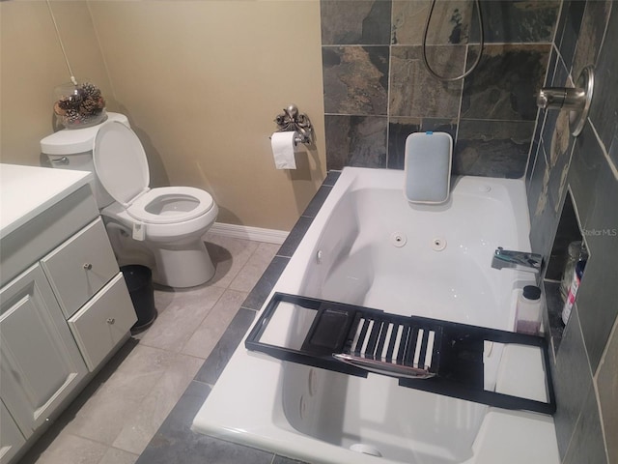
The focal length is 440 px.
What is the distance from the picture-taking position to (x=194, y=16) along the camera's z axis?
2014 millimetres

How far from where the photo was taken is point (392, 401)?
4.67ft

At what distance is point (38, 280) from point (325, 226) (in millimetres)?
987

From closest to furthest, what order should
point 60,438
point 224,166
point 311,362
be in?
point 311,362, point 60,438, point 224,166

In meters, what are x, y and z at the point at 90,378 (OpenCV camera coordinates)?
(-0.88, 0.59, 1.78)

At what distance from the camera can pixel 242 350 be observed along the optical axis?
1.16m

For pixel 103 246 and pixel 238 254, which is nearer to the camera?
pixel 103 246

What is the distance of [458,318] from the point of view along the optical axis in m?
1.74

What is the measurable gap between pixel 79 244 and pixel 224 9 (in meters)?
1.18

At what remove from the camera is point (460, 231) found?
6.31ft

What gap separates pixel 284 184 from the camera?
236 centimetres

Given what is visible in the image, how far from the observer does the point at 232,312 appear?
212 centimetres

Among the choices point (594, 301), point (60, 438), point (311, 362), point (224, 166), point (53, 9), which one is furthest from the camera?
point (224, 166)

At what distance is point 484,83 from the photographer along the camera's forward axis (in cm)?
174

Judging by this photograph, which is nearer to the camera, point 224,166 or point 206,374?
point 206,374

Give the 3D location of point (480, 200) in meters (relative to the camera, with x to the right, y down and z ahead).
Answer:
(0.72, -0.13, 1.85)

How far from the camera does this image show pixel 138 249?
2387mm

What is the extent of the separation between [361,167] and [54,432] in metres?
1.64

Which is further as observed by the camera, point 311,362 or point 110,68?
point 110,68

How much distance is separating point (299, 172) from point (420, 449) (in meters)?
1.43

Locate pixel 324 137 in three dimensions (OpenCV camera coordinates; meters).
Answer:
(0.08, -0.45, 2.12)

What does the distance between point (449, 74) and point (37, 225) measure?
157 centimetres

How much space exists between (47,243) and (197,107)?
110cm
